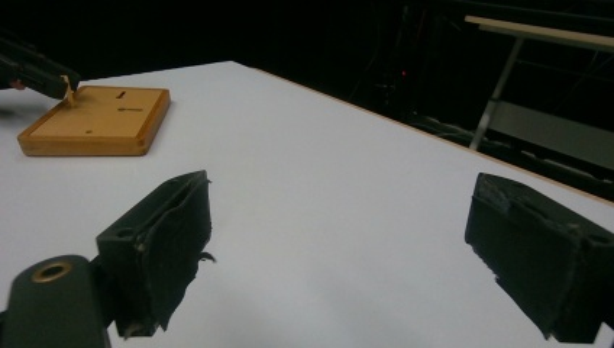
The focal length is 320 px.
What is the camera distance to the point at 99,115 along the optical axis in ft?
1.254

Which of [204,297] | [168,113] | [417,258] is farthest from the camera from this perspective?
[168,113]

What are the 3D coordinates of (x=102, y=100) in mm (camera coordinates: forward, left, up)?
(418, 273, 97)

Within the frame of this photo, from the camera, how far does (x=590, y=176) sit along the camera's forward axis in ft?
5.910

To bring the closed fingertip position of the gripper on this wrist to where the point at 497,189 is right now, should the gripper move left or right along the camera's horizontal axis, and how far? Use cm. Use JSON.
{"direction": "right", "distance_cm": 4.0}

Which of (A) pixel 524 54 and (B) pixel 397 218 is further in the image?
(A) pixel 524 54

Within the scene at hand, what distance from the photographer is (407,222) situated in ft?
0.997

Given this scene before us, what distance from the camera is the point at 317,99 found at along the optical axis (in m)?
0.575

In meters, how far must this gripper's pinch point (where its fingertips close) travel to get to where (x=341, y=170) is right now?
0.262

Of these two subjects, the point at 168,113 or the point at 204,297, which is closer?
the point at 204,297

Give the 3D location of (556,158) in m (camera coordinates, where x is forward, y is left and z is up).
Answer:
(1.880, -1.507, 0.089)

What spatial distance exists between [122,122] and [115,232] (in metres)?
0.365

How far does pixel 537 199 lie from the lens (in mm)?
75

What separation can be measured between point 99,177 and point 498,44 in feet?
5.795

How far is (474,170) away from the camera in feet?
1.334

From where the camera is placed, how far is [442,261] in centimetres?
26.5

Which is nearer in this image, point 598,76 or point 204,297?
point 204,297

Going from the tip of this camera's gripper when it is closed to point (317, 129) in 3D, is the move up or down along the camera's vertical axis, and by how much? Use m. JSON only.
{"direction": "up", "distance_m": 0.071}

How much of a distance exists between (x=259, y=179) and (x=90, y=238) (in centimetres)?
16.0

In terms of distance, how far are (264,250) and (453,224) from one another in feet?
0.617

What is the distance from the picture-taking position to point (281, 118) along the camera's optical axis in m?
0.486

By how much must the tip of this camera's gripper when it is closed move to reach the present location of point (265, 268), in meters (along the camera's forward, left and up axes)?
(0.128, 0.040, -0.066)

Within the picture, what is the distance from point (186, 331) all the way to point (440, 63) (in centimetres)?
182.1

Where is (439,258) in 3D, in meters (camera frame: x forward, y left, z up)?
(0.267, -0.113, -0.073)

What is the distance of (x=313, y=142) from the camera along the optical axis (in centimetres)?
42.5

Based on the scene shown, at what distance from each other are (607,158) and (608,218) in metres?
1.506

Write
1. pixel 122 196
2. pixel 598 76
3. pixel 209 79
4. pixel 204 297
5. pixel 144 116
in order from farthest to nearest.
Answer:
pixel 598 76
pixel 209 79
pixel 144 116
pixel 122 196
pixel 204 297
